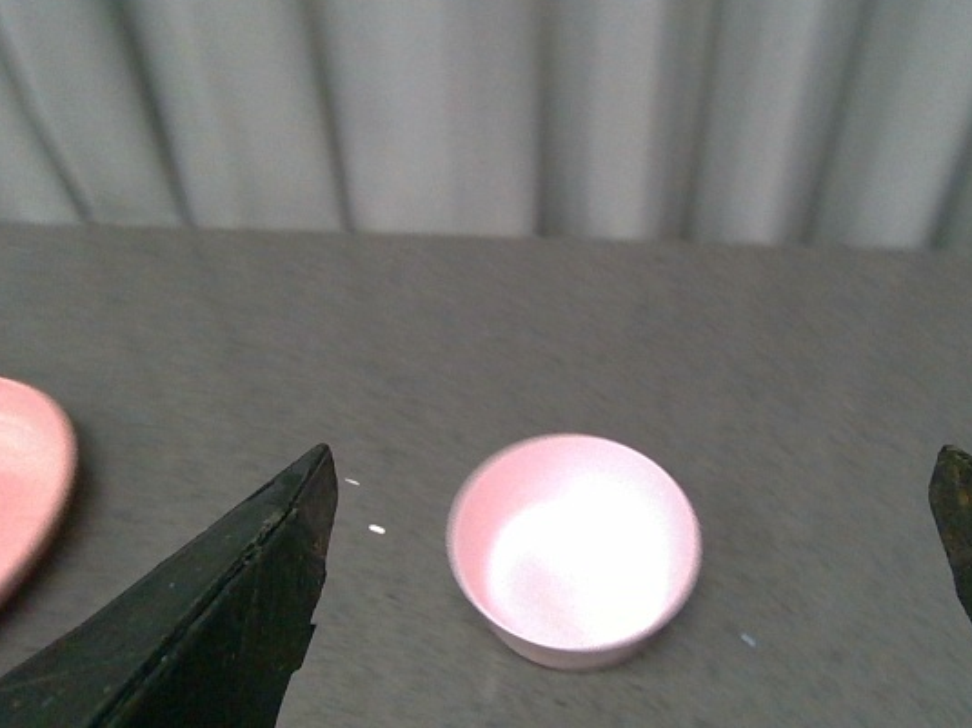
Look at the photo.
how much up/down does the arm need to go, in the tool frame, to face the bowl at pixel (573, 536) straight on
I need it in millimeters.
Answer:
251 mm down
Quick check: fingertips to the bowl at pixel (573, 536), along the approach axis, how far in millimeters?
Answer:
212 mm
